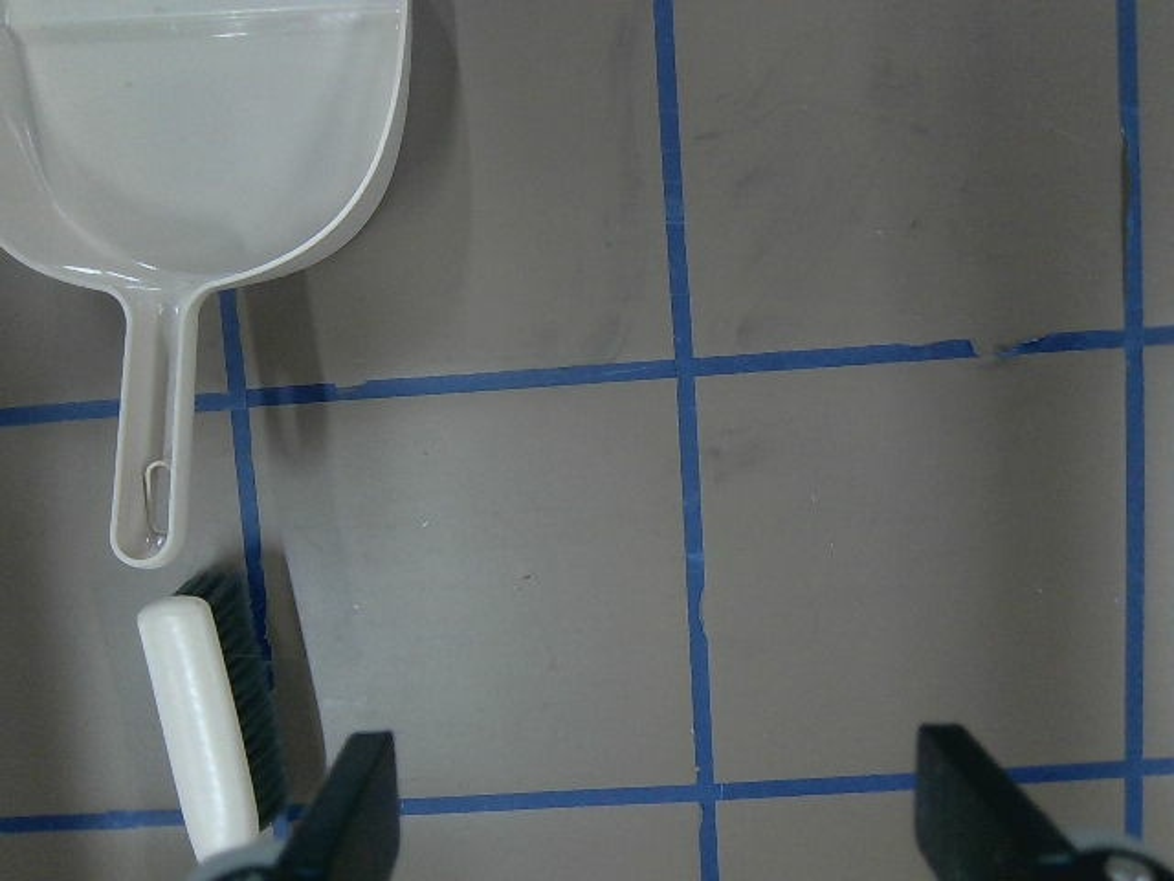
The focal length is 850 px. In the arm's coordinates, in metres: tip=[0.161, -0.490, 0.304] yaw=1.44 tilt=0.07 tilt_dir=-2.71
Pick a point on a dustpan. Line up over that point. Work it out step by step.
Dustpan: pixel (204, 138)
Spot straight below the gripper: (637, 529)
Offset right in the image ≈ -0.226 m
Offset up in the image ≈ 0.214 m
Image right, in the arm's axes = (cos(yaw), sin(yaw)) = (cos(1.44), sin(1.44)) = (0.130, 0.991)
Image up, in the arm's axes = (-sin(yaw), cos(yaw)) = (-0.991, 0.130)
Move = offset right × image right + offset up × image up = -0.226 × (0.130, 0.991) + 0.214 × (-0.991, 0.130) = (-0.241, -0.196) m
New position = tip + move = (0.161, -0.490) + (-0.241, -0.196) = (-0.080, -0.686) m
Length of the move = √((-0.241)² + (-0.196)²) = 0.311 m
Lined up to begin with (within 0.02 m)? 0.311 ≥ 0.02, so no
